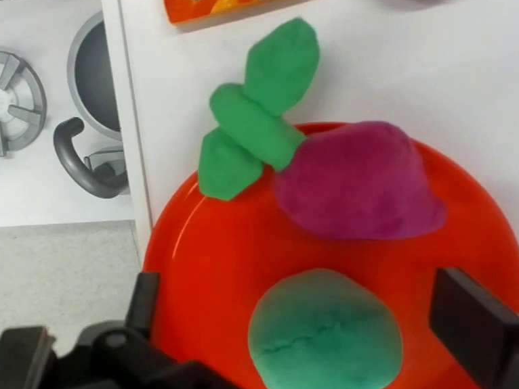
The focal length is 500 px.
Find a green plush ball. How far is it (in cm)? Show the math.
Pixel: (325, 336)
Endpoints: (248, 333), (400, 332)
Size in the image = √((400 - 248)² + (333 - 332)²) = 152 px
Real size ≈ 6.6 cm
Depth = focal length · real size / size in the image = 500 · 6.6 / 152 = 21.7 cm
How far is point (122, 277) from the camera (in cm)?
125.2
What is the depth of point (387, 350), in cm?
20.8
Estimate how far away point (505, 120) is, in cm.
22.7
